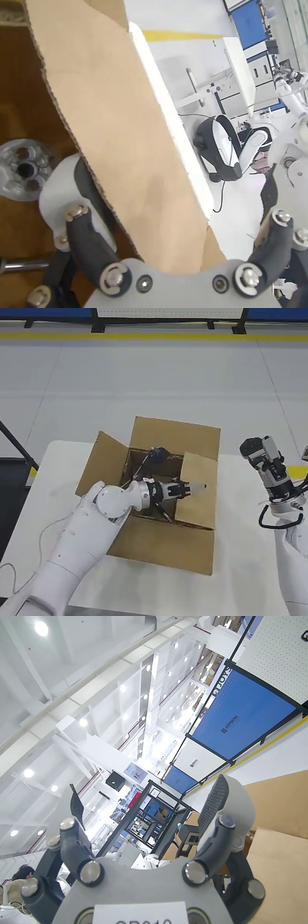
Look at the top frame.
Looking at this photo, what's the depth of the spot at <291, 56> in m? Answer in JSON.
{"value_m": 5.53}
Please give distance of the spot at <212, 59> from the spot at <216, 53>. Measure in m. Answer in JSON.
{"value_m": 0.48}
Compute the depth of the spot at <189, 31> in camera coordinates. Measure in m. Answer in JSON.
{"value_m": 2.61}
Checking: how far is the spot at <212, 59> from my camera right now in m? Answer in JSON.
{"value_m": 3.14}
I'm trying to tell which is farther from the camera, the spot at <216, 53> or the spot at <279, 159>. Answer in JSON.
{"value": "spot at <216, 53>"}
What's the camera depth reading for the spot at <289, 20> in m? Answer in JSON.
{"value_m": 5.20}
